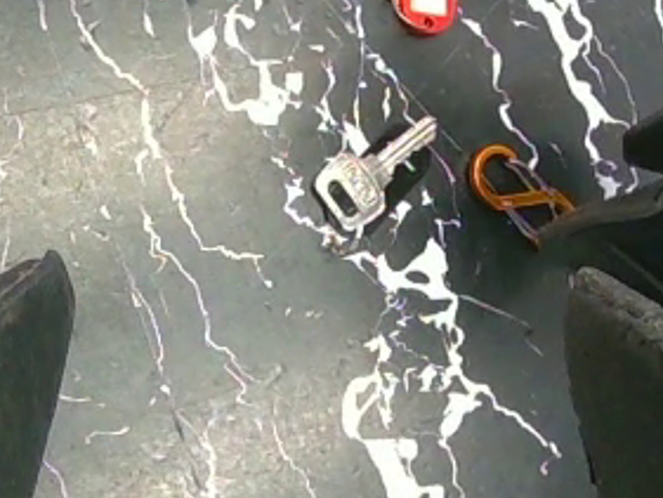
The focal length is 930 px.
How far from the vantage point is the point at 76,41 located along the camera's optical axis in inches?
11.40

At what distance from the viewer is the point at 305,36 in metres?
0.320

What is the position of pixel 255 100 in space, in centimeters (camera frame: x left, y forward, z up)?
(2.6, 31.2, 5.1)

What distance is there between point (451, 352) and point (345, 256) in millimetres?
54

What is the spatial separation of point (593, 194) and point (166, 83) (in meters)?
0.173

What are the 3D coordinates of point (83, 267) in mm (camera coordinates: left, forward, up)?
(77, 289, -6)

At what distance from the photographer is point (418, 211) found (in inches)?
13.17

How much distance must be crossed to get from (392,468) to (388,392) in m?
0.026

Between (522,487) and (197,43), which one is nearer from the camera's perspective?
(197,43)

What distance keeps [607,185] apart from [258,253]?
5.83 inches

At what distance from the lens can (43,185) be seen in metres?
0.285

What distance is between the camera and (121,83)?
0.968 ft

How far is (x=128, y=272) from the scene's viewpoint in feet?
0.965

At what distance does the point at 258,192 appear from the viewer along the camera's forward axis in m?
0.312

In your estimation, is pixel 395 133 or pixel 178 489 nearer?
pixel 178 489

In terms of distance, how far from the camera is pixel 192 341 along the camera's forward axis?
30.1cm

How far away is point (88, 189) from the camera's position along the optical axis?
29.0cm

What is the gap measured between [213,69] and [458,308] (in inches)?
4.82

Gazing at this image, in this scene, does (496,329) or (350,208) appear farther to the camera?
(496,329)

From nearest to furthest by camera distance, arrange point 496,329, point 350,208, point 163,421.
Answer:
point 163,421, point 350,208, point 496,329

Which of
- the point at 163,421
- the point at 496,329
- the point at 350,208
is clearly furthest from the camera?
the point at 496,329

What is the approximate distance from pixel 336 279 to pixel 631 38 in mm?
165

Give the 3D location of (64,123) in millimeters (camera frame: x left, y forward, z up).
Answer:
(84, 288, 39)
